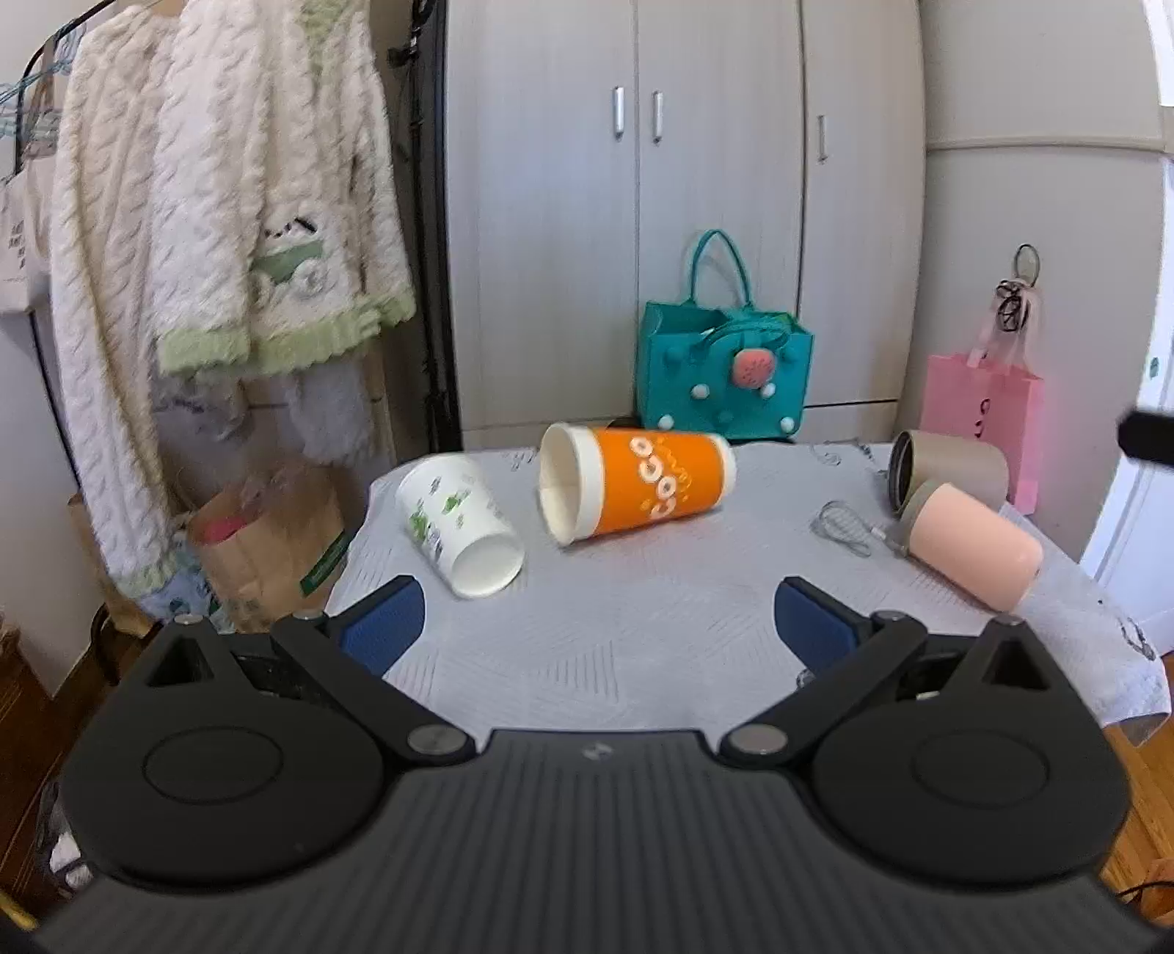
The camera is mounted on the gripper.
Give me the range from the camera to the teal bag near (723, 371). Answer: 886 mm
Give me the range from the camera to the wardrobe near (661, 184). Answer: 927 mm
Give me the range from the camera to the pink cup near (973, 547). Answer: 318 mm
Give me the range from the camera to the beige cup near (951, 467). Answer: 389 mm
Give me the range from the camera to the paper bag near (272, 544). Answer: 854 mm
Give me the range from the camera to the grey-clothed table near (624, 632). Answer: 316 mm
